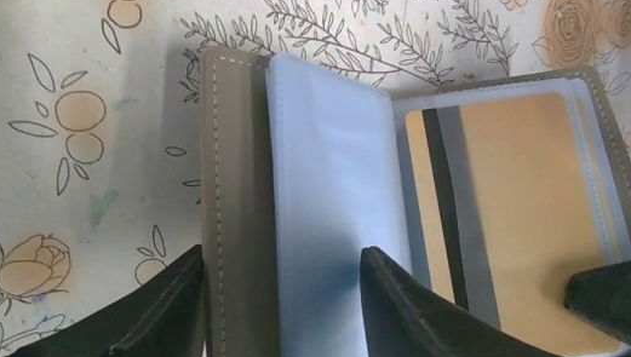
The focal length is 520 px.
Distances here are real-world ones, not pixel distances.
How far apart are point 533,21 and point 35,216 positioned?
20.6 cm

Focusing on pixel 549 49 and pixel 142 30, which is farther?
pixel 549 49

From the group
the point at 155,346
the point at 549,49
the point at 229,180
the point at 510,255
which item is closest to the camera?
the point at 155,346

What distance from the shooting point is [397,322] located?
9.8cm

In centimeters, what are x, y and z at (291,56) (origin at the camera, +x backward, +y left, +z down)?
(-14.0, 0.7, -3.3)

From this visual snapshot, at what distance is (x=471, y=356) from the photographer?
74mm

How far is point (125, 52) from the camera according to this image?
14.2 centimetres

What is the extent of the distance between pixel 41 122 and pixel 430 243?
11.9 cm

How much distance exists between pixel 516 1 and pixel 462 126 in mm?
78

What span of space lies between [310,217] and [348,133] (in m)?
0.030

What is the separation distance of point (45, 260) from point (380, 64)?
0.411ft

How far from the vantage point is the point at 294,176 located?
0.135 m

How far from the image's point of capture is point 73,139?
0.451 ft

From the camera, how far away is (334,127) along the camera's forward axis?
14.7 cm

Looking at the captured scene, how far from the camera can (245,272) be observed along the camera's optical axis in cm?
12.8

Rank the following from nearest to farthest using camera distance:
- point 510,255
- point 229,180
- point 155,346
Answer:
point 155,346, point 229,180, point 510,255

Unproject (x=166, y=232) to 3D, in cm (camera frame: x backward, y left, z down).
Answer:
(-15.4, 4.5, 1.6)

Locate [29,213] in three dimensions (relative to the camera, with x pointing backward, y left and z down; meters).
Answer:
(-0.134, 0.076, 0.009)

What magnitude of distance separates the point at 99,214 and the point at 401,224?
3.57 inches

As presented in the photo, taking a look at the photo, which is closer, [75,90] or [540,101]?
[75,90]

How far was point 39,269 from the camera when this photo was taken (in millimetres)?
137

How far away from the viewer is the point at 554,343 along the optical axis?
0.525ft
